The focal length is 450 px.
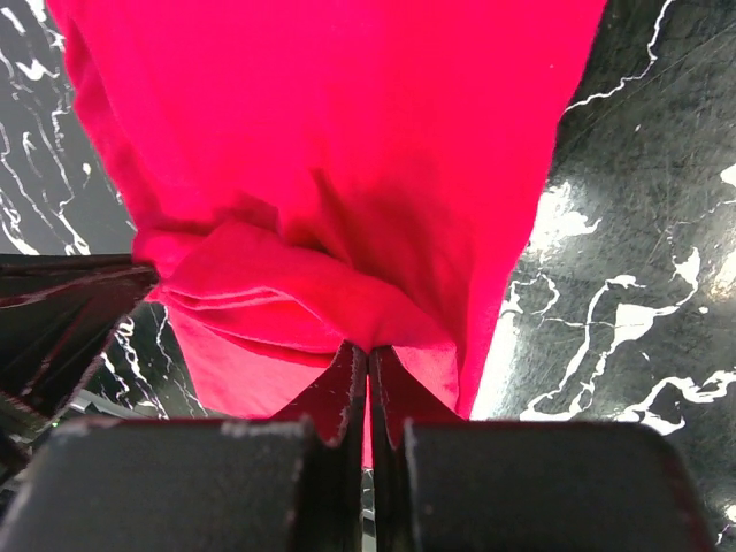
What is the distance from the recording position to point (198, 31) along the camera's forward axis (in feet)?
0.501

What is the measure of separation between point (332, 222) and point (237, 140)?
4.9cm

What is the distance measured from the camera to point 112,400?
1.384 feet

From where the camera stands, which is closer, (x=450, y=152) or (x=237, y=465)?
(x=237, y=465)

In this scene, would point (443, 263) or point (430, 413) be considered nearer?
point (430, 413)

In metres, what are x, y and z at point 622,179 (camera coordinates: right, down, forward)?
(0.080, -0.032, 0.144)

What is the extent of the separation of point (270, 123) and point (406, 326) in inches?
3.49

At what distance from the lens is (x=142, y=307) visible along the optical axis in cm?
29.9

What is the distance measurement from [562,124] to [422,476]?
137mm

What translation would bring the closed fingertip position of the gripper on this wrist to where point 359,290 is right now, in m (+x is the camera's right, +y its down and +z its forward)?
(-0.003, -0.016, 0.008)

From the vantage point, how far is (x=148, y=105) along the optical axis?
0.572 ft

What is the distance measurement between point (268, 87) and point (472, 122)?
7.2 cm

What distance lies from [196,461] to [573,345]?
185mm

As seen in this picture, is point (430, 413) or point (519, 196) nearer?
point (430, 413)

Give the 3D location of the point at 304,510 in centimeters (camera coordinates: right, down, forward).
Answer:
(-0.6, 2.0, 3.8)

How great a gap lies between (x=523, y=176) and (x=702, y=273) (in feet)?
0.232

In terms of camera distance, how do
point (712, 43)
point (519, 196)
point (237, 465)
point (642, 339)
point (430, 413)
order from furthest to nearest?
point (642, 339) → point (519, 196) → point (712, 43) → point (430, 413) → point (237, 465)

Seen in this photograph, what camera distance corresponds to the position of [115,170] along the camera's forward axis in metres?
0.211

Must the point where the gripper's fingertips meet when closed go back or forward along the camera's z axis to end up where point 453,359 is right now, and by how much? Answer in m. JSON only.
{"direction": "forward", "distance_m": 0.031}

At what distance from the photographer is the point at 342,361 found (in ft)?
0.374

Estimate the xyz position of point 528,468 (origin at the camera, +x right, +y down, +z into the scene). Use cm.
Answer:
(1.1, 1.3, 3.2)

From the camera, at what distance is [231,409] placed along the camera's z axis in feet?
0.905

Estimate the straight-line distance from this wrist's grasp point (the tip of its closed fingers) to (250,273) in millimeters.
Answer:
57

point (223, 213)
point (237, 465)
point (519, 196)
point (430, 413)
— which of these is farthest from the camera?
point (223, 213)

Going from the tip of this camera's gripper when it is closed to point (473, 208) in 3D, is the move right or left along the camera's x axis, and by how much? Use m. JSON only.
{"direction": "right", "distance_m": 0.037}

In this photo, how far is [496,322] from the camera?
18.1cm

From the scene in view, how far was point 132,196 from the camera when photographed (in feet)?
0.712
